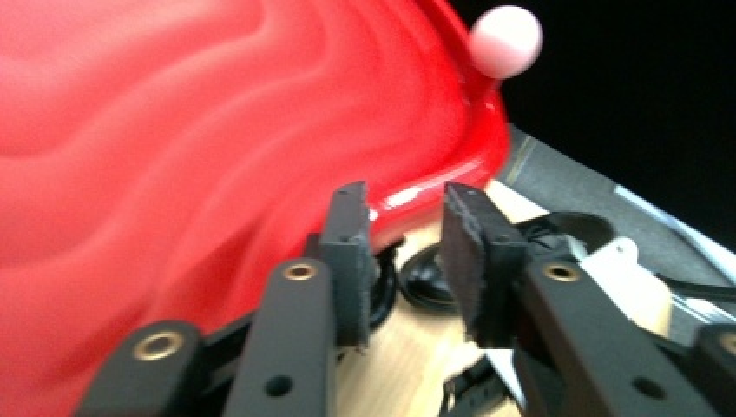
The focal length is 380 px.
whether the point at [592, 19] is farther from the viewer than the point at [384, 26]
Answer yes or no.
yes

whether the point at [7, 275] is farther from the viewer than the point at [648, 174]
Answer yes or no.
no

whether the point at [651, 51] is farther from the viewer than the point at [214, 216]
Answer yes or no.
yes

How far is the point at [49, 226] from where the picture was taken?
9.3 cm

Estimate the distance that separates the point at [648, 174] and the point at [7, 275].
164.6 cm

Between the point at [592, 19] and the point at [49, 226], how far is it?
132.1 cm

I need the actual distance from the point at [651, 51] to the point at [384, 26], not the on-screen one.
122.3 cm

